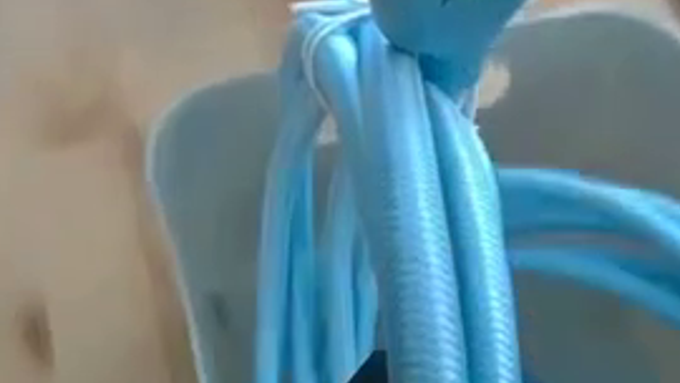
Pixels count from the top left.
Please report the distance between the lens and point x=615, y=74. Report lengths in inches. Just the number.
8.6
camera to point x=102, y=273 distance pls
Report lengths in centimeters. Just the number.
26.1
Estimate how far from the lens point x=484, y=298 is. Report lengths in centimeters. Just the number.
8.3
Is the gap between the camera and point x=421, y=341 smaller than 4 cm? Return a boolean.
False
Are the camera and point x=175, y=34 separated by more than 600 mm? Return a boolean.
False
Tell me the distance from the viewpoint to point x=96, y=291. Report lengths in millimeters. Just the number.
258
